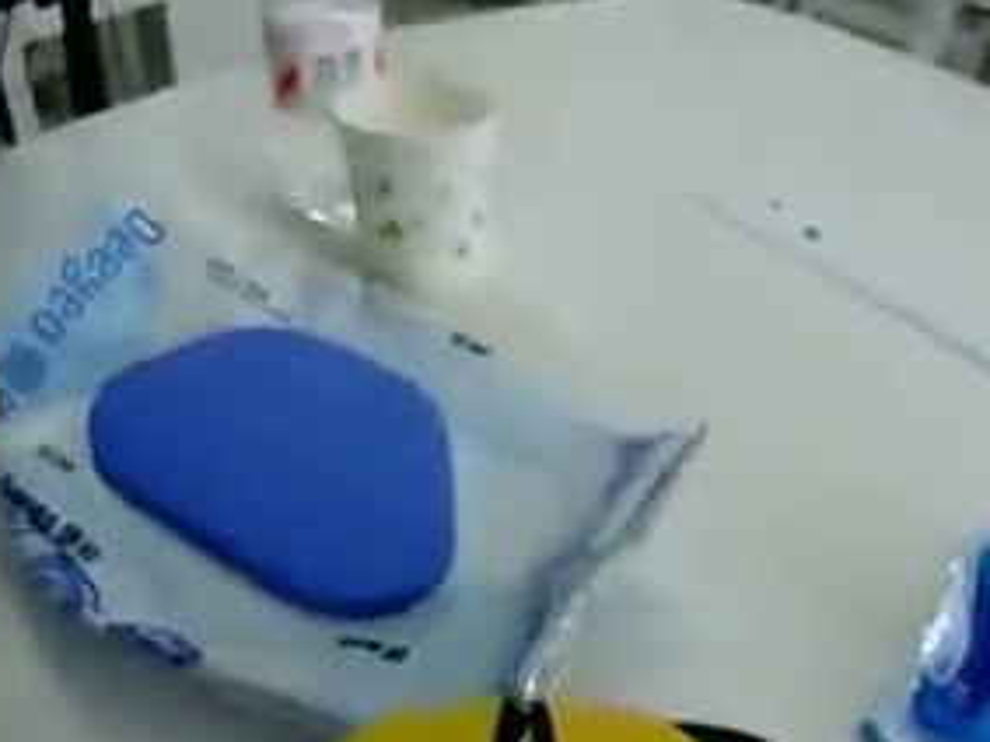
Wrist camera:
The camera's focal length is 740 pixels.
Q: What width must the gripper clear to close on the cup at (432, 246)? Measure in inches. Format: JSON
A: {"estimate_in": 2.3}
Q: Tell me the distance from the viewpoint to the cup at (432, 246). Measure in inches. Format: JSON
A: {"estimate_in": 12.1}
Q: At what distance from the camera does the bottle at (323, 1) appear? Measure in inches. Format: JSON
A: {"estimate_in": 12.1}
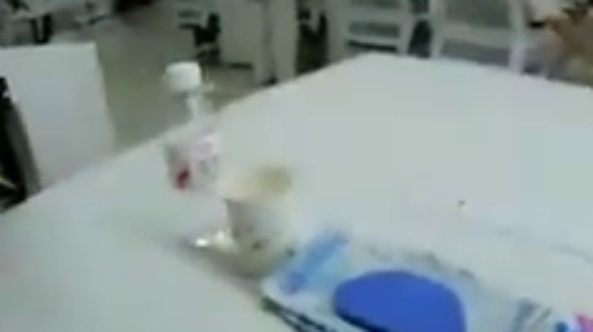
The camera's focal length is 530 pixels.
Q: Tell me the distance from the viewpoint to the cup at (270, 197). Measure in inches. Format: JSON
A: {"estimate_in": 16.7}
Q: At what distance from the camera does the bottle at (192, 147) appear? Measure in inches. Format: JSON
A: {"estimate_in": 18.1}
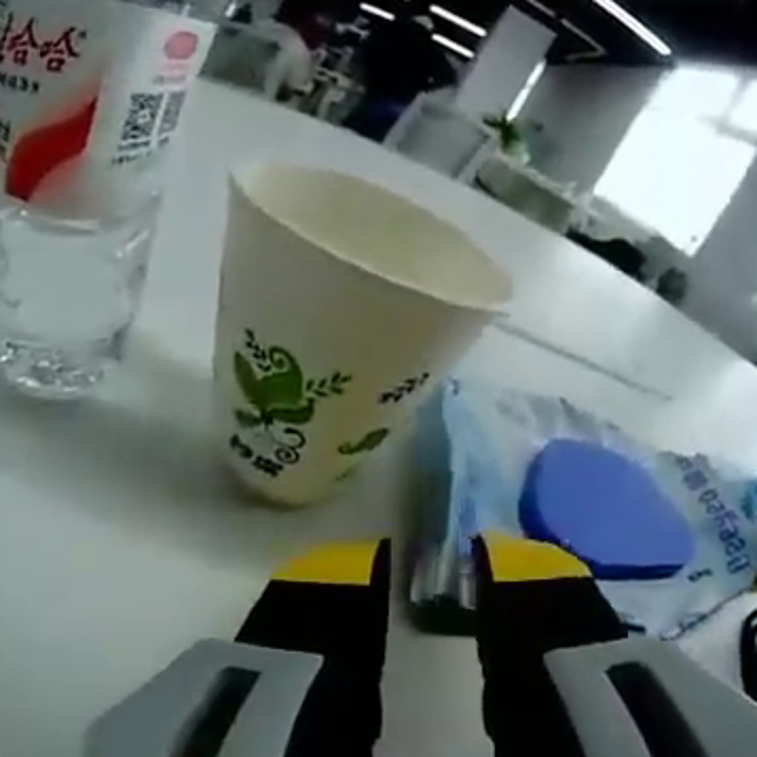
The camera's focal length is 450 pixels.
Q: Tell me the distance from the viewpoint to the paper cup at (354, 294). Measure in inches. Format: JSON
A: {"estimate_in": 3.2}
